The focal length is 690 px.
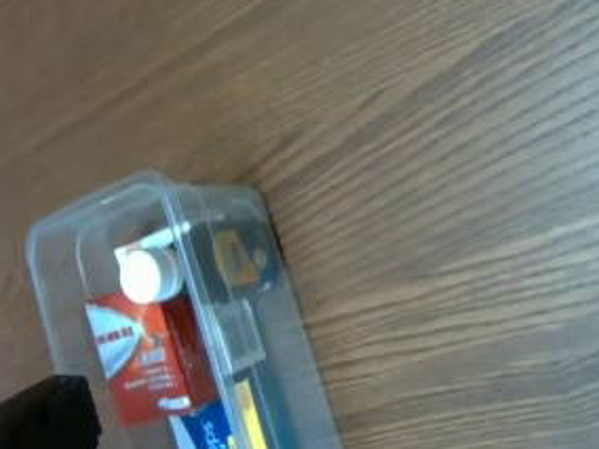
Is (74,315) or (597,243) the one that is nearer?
(597,243)

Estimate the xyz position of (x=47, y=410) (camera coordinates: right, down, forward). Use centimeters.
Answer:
(-3.1, 2.3, 9.3)

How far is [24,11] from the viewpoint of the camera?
62.4 cm

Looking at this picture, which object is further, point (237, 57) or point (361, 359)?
point (237, 57)

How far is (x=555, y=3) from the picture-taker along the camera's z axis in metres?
0.366

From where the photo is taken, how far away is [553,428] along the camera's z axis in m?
0.395

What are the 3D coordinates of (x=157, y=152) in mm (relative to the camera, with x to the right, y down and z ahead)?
(-107, -57, 551)

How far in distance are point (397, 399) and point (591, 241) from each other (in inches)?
6.53

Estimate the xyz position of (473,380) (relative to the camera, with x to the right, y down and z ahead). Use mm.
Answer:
(108, 96, 421)

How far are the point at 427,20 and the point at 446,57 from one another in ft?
0.091

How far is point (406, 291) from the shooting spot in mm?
441

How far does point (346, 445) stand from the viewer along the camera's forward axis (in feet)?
1.573

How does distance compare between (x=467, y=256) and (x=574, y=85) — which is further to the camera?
(x=467, y=256)

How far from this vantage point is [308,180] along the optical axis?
18.66 inches

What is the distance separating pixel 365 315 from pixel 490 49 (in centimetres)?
19.1

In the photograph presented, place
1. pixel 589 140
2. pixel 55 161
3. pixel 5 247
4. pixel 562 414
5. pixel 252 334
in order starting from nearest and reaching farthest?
pixel 589 140 < pixel 562 414 < pixel 252 334 < pixel 55 161 < pixel 5 247

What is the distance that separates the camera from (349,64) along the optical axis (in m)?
0.447

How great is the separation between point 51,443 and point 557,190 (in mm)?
339

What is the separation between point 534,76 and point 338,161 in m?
0.143

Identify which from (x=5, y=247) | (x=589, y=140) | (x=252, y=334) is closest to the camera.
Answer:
(x=589, y=140)

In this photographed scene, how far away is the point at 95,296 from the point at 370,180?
205 millimetres

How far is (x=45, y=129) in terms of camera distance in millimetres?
622

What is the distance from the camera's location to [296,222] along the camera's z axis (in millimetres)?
483
